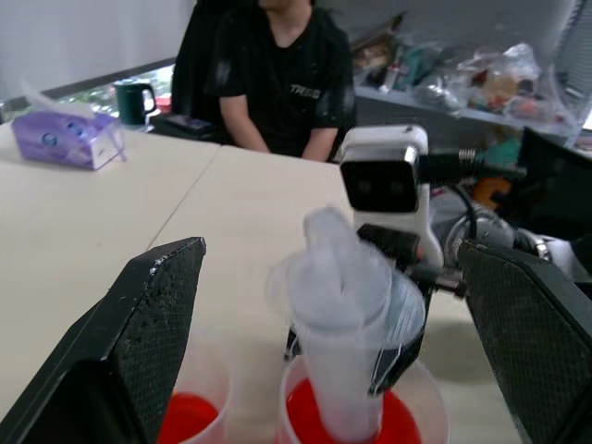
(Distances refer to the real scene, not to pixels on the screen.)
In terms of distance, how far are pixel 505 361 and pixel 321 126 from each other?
105.7cm

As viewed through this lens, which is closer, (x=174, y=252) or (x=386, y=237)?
(x=174, y=252)

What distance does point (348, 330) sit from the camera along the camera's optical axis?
156 mm

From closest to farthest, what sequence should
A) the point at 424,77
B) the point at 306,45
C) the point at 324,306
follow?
the point at 324,306 < the point at 306,45 < the point at 424,77

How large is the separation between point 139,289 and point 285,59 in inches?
42.31

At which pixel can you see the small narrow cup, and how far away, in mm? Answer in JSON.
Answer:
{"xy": [191, 407], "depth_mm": 252}

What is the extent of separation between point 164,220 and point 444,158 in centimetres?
38.2

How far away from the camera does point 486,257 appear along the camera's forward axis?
0.09m

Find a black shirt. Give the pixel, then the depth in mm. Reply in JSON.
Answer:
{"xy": [277, 75], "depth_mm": 1045}

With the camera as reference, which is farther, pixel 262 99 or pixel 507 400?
pixel 262 99

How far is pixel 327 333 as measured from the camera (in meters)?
0.16

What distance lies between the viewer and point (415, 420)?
8.68 inches

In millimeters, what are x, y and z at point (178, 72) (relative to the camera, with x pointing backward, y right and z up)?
(-1179, -379, 496)

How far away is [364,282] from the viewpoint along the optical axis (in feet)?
0.54

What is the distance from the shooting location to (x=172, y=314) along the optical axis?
3.07 inches

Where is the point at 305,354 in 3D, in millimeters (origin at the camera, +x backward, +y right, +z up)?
(-176, 5, -62)

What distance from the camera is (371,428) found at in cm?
22.0

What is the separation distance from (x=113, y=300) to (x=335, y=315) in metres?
0.11

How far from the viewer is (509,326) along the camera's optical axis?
7.7 cm
